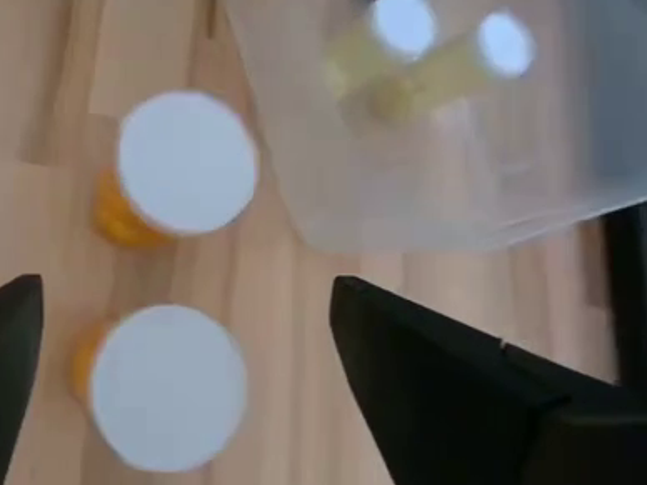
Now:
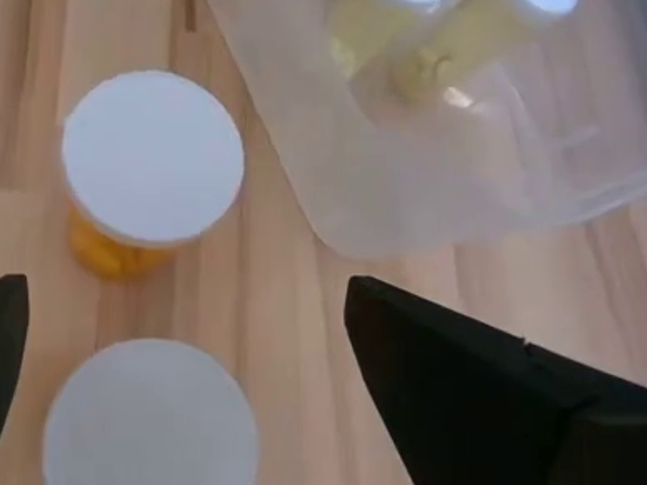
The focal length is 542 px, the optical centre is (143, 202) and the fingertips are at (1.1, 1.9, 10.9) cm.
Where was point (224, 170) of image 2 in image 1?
[238, 180]
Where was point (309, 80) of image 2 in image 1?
[306, 96]
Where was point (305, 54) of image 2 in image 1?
[306, 71]
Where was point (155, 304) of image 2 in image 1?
[159, 270]
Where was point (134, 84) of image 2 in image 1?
[172, 105]
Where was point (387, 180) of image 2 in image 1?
[361, 198]
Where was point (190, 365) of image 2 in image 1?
[198, 332]
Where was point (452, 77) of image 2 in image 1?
[423, 107]
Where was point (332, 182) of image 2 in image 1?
[316, 189]
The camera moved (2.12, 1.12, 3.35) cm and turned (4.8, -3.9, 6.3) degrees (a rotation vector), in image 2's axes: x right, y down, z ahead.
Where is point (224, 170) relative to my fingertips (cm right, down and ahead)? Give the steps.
Match in image 1: (238, 180)
Lens distortion: small
With the camera's turn undone = (238, 180) rotated by (-4.8, 3.9, -6.3) degrees = (276, 213)
Parallax in x = 276 - 224 = 52 px
Pixels from centre = 276 - 143 = 133 px
Depth = (focal length * move right - pixels from centre * move ahead) / parallax = (542 * 2.12 - 133 * 3.35) / 52 = (1149.04 - 445.55) / 52 = 703.49 / 52 = 13.5 cm
Right of the camera = (x - centre x) * depth / focal length = (224 - 143) * 13.5 / 542 = 2.0 cm
Down from the camera = (y - centre y) * depth / focal length = (170 - 202) * 13.5 / 542 = -0.8 cm
Offset = (right, down, depth) - fingertips = (2.0, -0.8, 13.5) - (1.1, 1.9, 10.9) = (0.9, -2.7, 2.6) cm
Between the fingers? no
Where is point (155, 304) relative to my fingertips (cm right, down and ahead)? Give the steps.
Match in image 1: (159, 270)
Lens distortion: small
With the camera's turn undone = (159, 270) rotated by (-4.8, 3.9, -6.3) degrees = (207, 313)
Parallax in x = 207 - 155 = 52 px
Pixels from centre = 207 - 143 = 64 px
Depth = (focal length * move right - pixels from centre * move ahead) / parallax = (542 * 2.12 - 64 * 3.35) / 52 = (1149.04 - 214.4) / 52 = 934.64 / 52 = 18.0 cm
Right of the camera = (x - centre x) * depth / focal length = (155 - 143) * 18.0 / 542 = 0.4 cm
Down from the camera = (y - centre y) * depth / focal length = (304 - 202) * 18.0 / 542 = 3.4 cm
Offset = (right, down, depth) - fingertips = (0.4, 3.4, 18.0) - (1.1, 1.9, 10.9) = (-0.7, 1.5, 7.1) cm
Between the fingers? no
